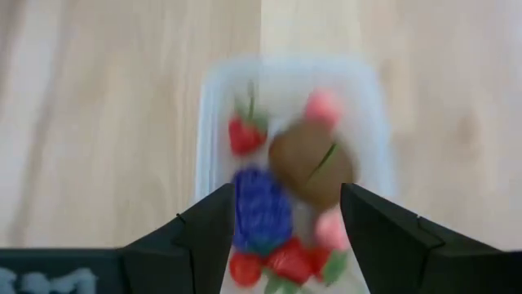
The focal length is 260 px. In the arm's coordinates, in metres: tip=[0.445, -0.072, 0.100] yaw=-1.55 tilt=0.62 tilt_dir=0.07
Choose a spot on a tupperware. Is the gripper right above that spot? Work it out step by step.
Tupperware: pixel (207, 97)
Where the gripper would land: (281, 203)
Offset right in the picture ≈ -0.062 m
Offset up in the picture ≈ 0.093 m
Picture right, in the arm's axes = (cos(yaw), sin(yaw)) = (cos(-1.55), sin(-1.55)) = (0.021, -1.000)
Picture up, in the arm's axes = (-sin(yaw), cos(yaw)) = (1.000, 0.021)
Move = offset right * picture right + offset up * picture up = -0.062 * (0.021, -1.000) + 0.093 * (1.000, 0.021) = (0.092, 0.064) m
Target = tip + move = (0.445, -0.072) + (0.092, 0.064) = (0.537, -0.008) m
Distance to move = sqrt(0.092^2 + 0.064^2) = 0.112 m
Lined up (within 0.02 m)? 0.112 >= 0.02, so no
